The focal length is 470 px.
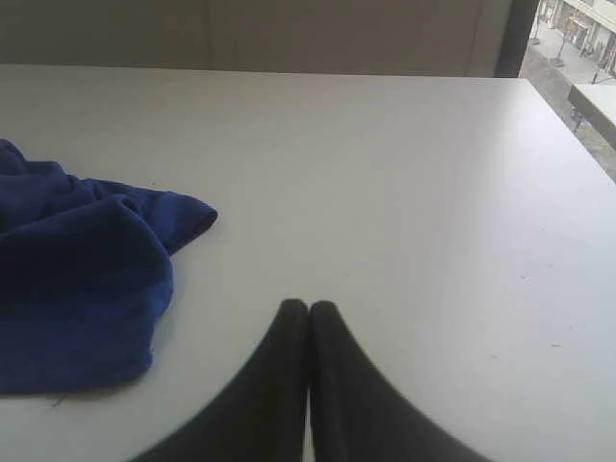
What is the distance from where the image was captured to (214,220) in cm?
40.2

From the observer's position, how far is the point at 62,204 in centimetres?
39.9

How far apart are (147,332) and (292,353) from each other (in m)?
0.234

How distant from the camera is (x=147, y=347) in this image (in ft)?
0.946

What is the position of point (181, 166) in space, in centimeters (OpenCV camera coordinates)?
(-12.6, -4.6, 47.8)

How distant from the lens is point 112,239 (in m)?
0.324

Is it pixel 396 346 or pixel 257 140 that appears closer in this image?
pixel 396 346

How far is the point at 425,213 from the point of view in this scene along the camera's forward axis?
1.348 feet

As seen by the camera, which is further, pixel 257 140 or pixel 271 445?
pixel 257 140

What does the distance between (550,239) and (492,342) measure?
5.01 inches

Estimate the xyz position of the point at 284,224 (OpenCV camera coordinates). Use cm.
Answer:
(-1.9, 1.1, 39.8)

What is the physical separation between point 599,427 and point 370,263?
0.169 metres

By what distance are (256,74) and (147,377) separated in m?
0.493

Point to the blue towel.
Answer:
(82,280)

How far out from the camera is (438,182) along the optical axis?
45.0 centimetres

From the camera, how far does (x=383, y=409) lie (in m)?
0.072

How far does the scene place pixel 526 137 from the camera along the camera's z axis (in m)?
0.520
